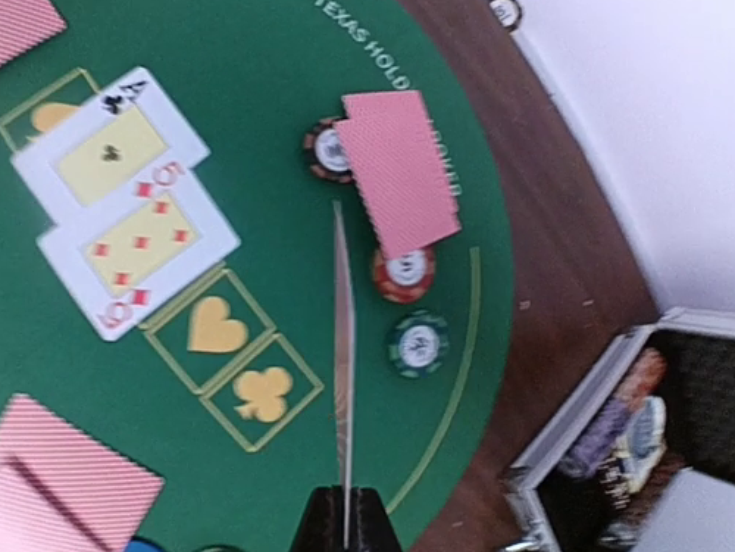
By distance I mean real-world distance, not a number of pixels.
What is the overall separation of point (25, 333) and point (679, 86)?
489 mm

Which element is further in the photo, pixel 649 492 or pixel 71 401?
pixel 649 492

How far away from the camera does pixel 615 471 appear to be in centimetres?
40.4

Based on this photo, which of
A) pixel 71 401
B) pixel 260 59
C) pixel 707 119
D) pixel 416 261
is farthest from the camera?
pixel 707 119

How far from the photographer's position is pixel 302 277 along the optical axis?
0.919ft

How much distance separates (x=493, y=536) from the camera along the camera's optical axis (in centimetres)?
35.6

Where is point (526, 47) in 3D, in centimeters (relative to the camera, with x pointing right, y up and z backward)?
(14.9, 20.5, -40.7)

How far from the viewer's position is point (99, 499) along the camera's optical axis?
21.6cm

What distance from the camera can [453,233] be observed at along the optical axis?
1.100 ft

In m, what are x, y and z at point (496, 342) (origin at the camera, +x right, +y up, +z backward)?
(0.093, -0.048, -0.353)

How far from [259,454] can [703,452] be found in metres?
0.470

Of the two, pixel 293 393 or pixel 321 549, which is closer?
pixel 321 549

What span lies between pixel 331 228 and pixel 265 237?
41 mm

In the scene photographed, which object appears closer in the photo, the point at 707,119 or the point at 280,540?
the point at 280,540

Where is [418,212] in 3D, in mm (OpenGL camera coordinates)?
(32, 39, -308)

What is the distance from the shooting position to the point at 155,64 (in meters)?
0.239

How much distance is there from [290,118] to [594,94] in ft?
0.972

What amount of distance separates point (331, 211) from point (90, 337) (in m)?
0.153

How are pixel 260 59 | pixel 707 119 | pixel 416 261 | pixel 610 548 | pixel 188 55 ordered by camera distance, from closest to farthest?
pixel 188 55 → pixel 260 59 → pixel 416 261 → pixel 707 119 → pixel 610 548

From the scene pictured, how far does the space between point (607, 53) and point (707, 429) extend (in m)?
0.381

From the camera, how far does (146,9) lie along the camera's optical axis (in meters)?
0.235

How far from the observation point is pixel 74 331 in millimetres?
218

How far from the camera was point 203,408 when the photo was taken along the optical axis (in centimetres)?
25.0
